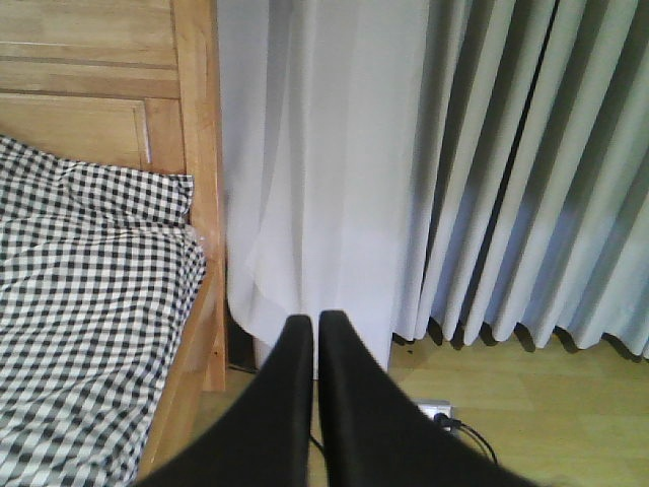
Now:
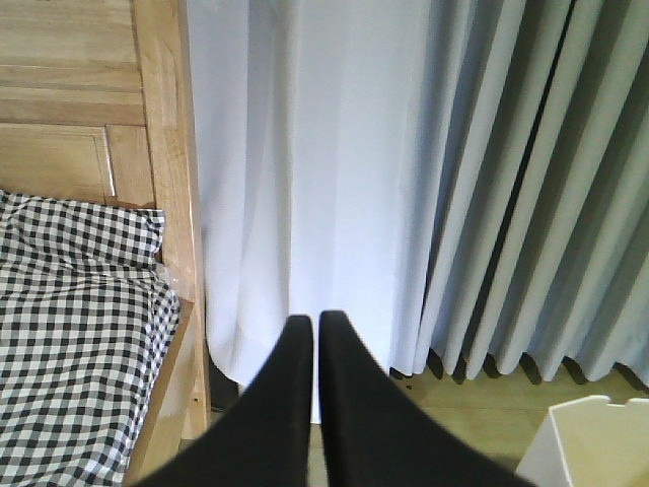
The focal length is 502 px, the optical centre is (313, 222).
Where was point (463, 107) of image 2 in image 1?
[462, 89]
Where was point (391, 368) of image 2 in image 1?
[394, 334]
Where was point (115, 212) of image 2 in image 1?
[150, 176]
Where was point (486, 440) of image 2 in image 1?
[480, 399]
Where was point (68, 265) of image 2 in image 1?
[110, 220]
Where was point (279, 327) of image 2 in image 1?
[292, 287]
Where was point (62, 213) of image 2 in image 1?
[105, 176]
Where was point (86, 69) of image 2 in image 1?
[129, 48]
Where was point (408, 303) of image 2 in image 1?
[409, 272]
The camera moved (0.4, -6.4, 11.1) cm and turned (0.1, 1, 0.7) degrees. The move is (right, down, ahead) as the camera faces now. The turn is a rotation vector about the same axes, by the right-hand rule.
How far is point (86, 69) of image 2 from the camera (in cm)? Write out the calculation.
Same point in image 1: (129, 48)
Lens distortion: small
Without the rotation = (129, 48) rotated by (-0.1, -1, -0.7) degrees = (117, 50)
Shift in x = 117 - 86 = 31 px
Pixels from centre = 117 - 313 = -196 px
Depth = (focal length · move right - pixels from centre · move ahead) / shift = (502 · 0.4 - (-196) · 11.1) / 31 = (200.8 - (-2175.6)) / 31 = 2376.4 / 31 = 76.7 cm
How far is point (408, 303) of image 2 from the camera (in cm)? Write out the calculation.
Same point in image 1: (409, 272)
Lens distortion: small
Without the rotation = (409, 272) rotated by (-0.1, -1, -0.7) degrees = (401, 272)
Shift in y = 272 - 303 = -31 px
Pixels from centre = 272 - 222 = 50 px
Depth = (focal length · move down - pixels from centre · move ahead) / shift = (502 · (-6.4) - 50 · 11.1) / (-31) = (-3212.8 - 555) / (-31) = -3767.8 / (-31) = 121.5 cm
